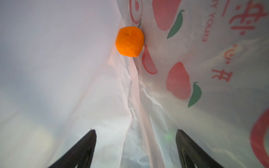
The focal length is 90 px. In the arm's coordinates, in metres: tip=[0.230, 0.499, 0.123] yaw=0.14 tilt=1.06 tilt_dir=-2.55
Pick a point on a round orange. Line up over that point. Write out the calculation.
Round orange: at (129, 41)
Where the gripper would land: (200, 86)
Gap right in the picture ~ -0.123 m
Gap up in the picture ~ 0.019 m
Picture right, in the arm's axes = (cos(yaw), sin(yaw)) = (cos(0.14), sin(0.14)) = (0.990, 0.140)
Picture up, in the arm's axes = (-sin(yaw), cos(yaw)) = (-0.140, 0.990)
Move = gap right * picture right + gap up * picture up = -0.123 * (0.990, 0.140) + 0.019 * (-0.140, 0.990) = (-0.124, 0.002) m
New position = tip + move = (0.230, 0.499) + (-0.124, 0.002) = (0.106, 0.501) m
Distance to move = sqrt((-0.124)**2 + 0.002**2) = 0.124 m
Lined up to begin with (within 0.02 m)? 0.124 >= 0.02, so no
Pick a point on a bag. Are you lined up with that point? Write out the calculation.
Bag: at (58, 73)
Where the gripper would land: (200, 86)
Gap right in the picture ~ -0.361 m
Gap up in the picture ~ -0.155 m (measured parallel to the ground, though from here the point appears above the landing spot)
Picture right, in the arm's axes = (cos(yaw), sin(yaw)) = (cos(0.14), sin(0.14)) = (0.990, 0.140)
Picture up, in the arm's axes = (-sin(yaw), cos(yaw)) = (-0.140, 0.990)
Move = gap right * picture right + gap up * picture up = -0.361 * (0.990, 0.140) + (-0.155) * (-0.140, 0.990) = (-0.336, -0.204) m
New position = tip + move = (0.230, 0.499) + (-0.336, -0.204) = (-0.106, 0.295) m
Distance to move = sqrt((-0.336)**2 + (-0.204)**2) = 0.393 m
Lined up (within 0.02 m)? 0.393 >= 0.02, so no
